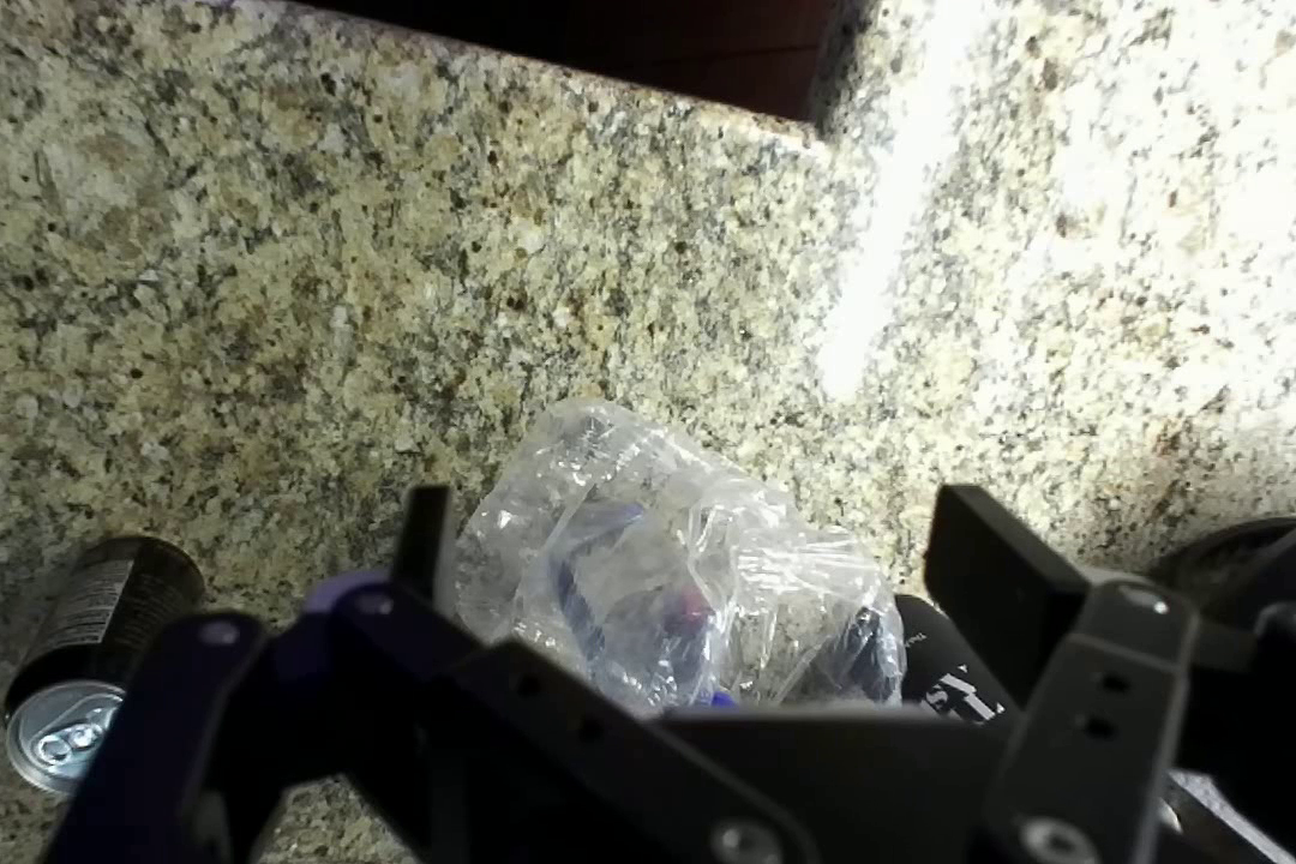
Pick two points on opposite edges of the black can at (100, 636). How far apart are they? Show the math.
Real span ≈ 12.4 cm
Endpoints: (11, 766), (166, 542)
Span in the image = √((166 - 11)² + (766 - 542)²) = 272 px
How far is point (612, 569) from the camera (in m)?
0.44
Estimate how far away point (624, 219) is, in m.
0.45
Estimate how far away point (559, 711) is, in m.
0.09
